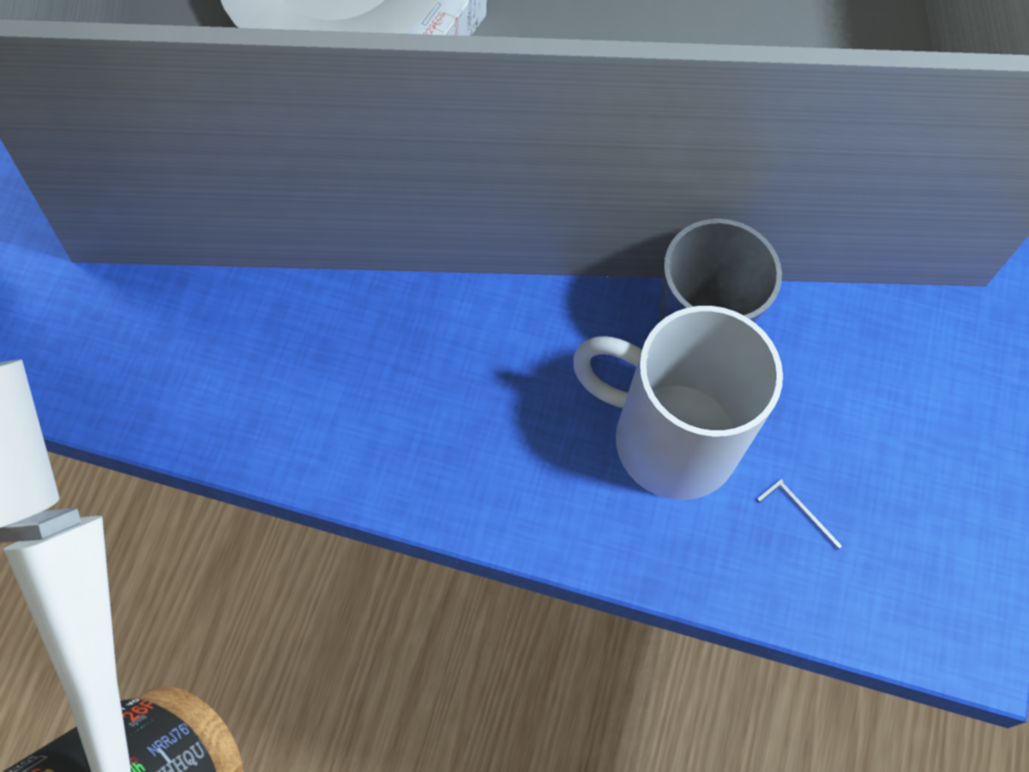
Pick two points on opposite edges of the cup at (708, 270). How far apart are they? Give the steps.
True size: about 6.9 cm
Endpoints: (664, 270), (782, 271)
Apparent size = sqrt((782 - 664)^2 + (271 - 270)^2) = 118 px
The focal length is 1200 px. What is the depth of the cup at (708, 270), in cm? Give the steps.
Distance from the camera = focal length * true size / apparent size = 1200 * 6.9 / 118 = 70.2 cm
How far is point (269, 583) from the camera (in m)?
1.398
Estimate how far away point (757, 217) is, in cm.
72.3
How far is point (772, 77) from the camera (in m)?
0.603
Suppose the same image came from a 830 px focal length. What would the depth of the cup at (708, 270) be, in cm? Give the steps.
Distance from the camera = focal length * true size / apparent size = 830 * 6.9 / 118 = 48.5 cm
